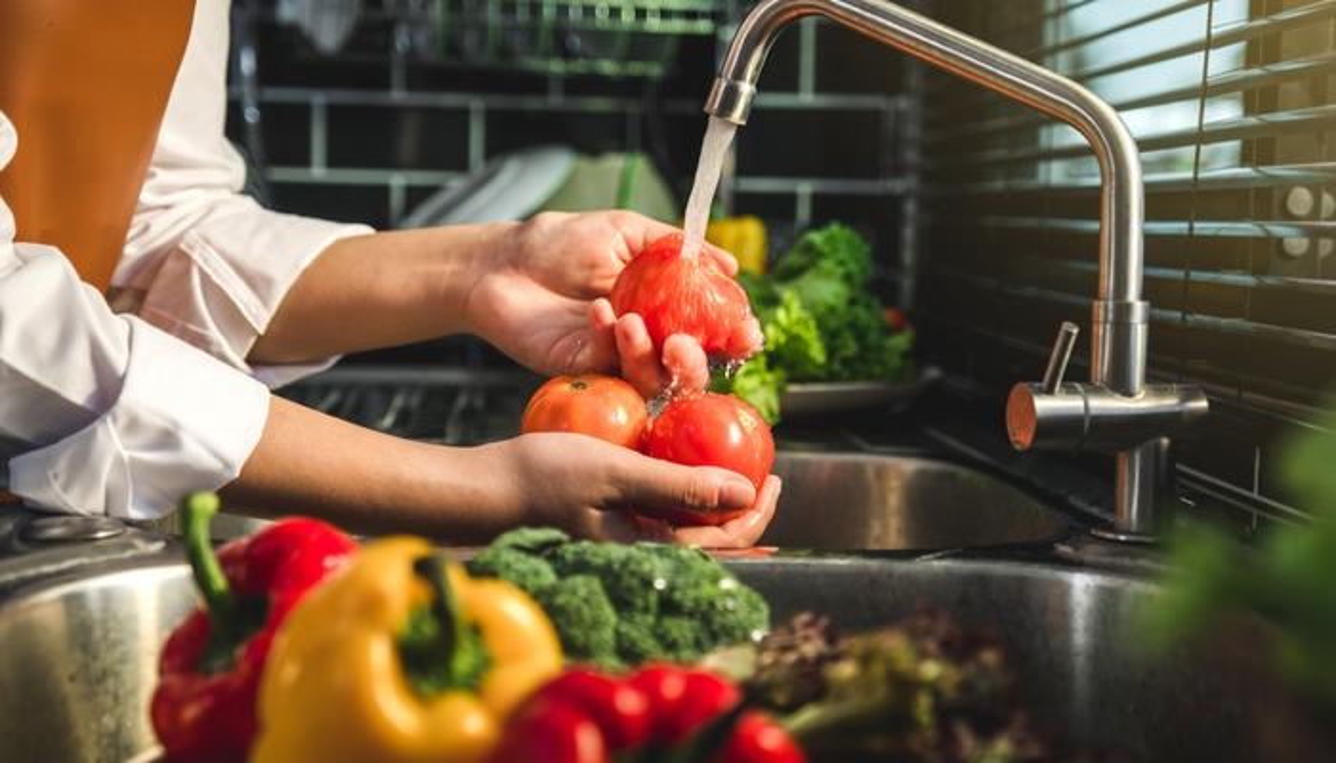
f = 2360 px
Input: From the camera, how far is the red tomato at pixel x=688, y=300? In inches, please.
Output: 44.9 in
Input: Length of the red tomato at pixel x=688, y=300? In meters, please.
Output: 0.075 m
